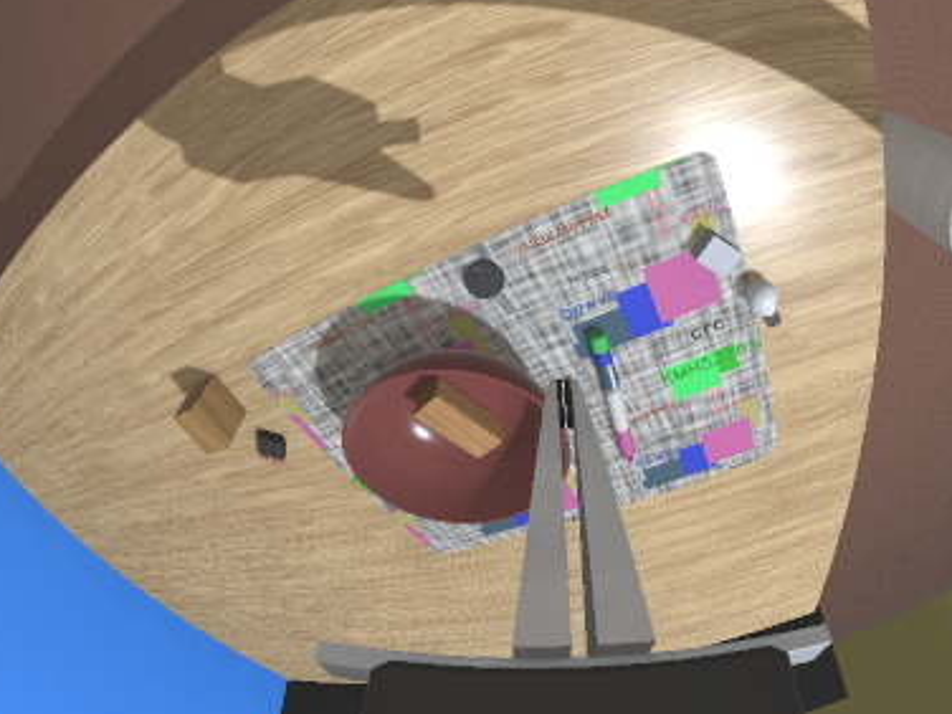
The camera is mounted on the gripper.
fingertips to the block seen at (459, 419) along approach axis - 112 millimetres
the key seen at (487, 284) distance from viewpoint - 315 millimetres
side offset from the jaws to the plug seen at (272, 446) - 245 millimetres left
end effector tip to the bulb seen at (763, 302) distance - 185 millimetres
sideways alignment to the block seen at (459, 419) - 65 millimetres left
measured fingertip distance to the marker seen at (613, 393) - 175 millimetres
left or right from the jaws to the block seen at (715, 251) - Right
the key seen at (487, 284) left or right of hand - Left
